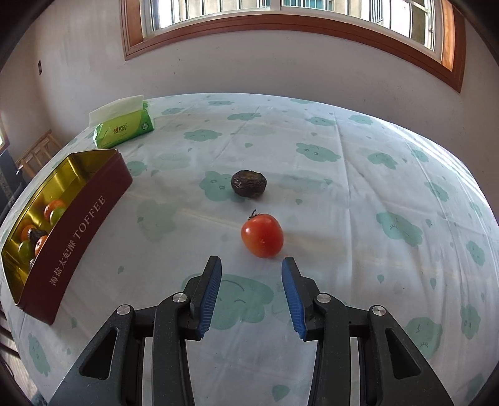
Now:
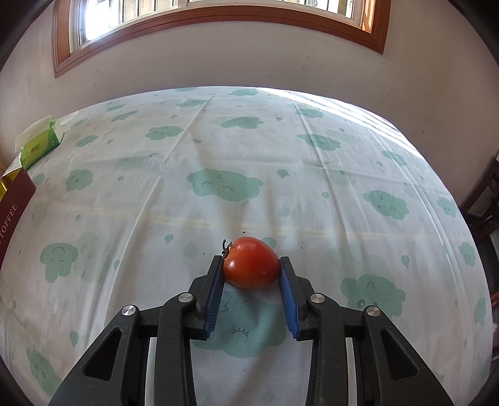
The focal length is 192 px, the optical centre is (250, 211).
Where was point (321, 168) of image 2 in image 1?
[445, 219]
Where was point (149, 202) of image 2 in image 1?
[350, 238]
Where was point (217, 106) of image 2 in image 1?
[349, 132]
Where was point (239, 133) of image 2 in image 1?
[387, 173]
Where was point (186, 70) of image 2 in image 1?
[283, 78]
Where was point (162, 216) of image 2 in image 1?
[369, 256]
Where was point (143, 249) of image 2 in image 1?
[363, 288]
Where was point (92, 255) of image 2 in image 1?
hidden
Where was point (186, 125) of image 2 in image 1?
[335, 149]
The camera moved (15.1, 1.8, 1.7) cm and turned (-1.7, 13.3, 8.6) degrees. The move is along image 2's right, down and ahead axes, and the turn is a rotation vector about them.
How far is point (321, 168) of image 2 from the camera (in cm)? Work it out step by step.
Same point in image 1: (445, 219)
Lens distortion: too large to triangulate
Depth by eye ≈ 21.1 cm
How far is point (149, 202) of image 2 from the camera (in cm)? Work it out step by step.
Same point in image 1: (350, 238)
Lens distortion: too large to triangulate
Depth by eye ≈ 16.3 cm
